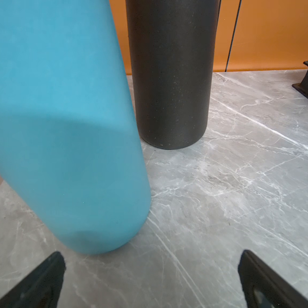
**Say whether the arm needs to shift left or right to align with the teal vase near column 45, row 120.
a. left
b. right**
a

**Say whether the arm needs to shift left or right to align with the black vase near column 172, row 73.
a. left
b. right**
b

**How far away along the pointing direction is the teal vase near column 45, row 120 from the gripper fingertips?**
0.8 centimeters

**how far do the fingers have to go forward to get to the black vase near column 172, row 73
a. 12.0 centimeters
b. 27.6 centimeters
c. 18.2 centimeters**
a

